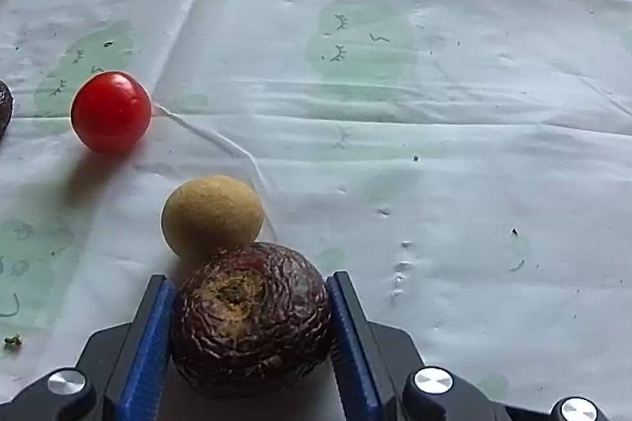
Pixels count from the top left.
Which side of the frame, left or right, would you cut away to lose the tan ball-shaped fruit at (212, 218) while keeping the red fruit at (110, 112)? right
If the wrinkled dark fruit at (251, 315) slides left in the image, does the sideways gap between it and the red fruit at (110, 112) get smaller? yes
